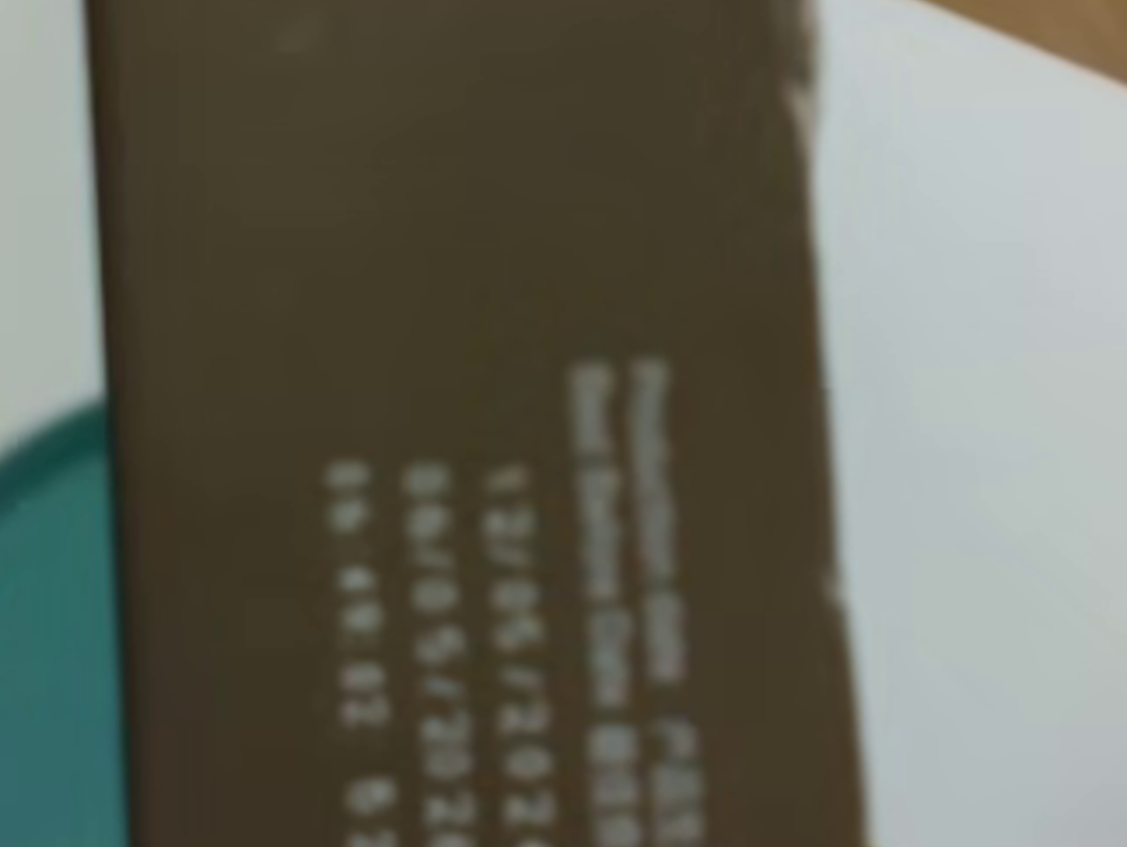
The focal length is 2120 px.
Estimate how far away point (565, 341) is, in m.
0.09
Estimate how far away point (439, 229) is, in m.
0.09
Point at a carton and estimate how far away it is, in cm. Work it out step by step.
Position in the image: (470, 407)
Edge pixels: (118, 462), (824, 422)
Size in pixels = sqrt((824 - 118)^2 + (462 - 422)^2) = 707 px
True size ≈ 3.1 cm
Depth = focal length * true size / size in pixels = 2120 * 3.1 / 707 = 9.3 cm
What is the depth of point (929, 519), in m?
0.54
